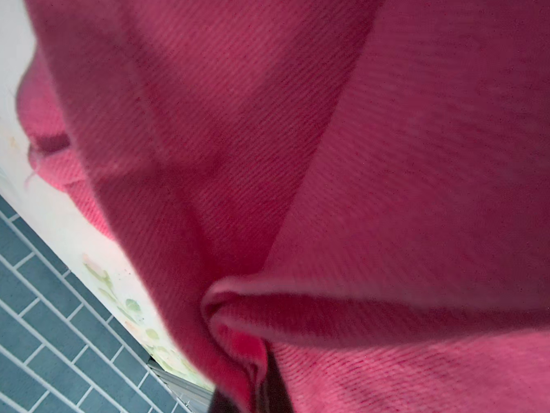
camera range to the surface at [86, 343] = 48.6 cm
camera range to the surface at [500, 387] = 8.6 cm
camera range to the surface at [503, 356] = 8.3 cm
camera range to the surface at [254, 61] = 6.8 cm
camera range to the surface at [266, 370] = 8.3 cm
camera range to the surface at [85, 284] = 43.6 cm
